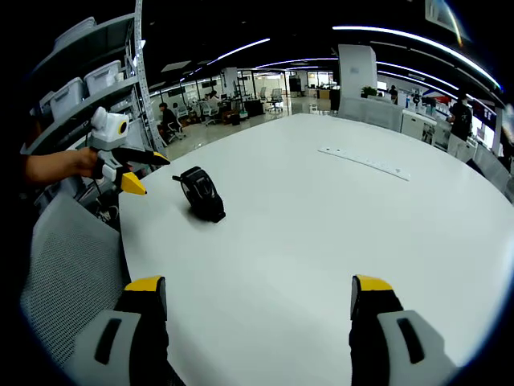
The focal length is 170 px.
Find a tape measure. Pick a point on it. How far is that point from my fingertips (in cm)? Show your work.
Where the fingertips would meet: at (265, 276), depth ≈ 12.5 cm
Tape measure: at (201, 193), depth ≈ 27.7 cm
Forward = object depth − fingertip depth = 27.7 − 12.5 = 15.2 cm
Right of the fingertips ≈ -10.2 cm
Down from the fingertips ≈ -7.1 cm
Straight-line distance = √(forward² + right² + down²) = √(15.2² + (-10.2)² + (-7.1)²) = 19.6 cm
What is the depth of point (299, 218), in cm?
28.0
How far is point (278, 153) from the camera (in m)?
0.508
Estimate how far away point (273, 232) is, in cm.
26.4
